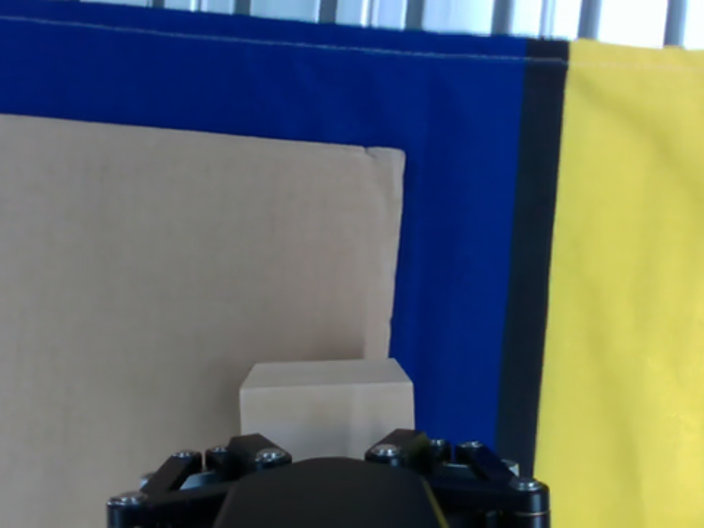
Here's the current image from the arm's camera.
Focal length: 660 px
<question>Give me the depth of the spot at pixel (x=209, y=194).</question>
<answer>The depth is 30.1 centimetres.</answer>
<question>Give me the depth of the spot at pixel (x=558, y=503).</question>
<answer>The depth is 31.1 centimetres.</answer>
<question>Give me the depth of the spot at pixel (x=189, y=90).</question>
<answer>The depth is 30.3 centimetres.</answer>
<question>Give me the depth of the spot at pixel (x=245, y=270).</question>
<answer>The depth is 30.1 centimetres.</answer>
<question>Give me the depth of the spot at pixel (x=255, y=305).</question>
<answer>The depth is 30.2 centimetres.</answer>
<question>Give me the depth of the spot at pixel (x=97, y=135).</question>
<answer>The depth is 30.0 centimetres.</answer>
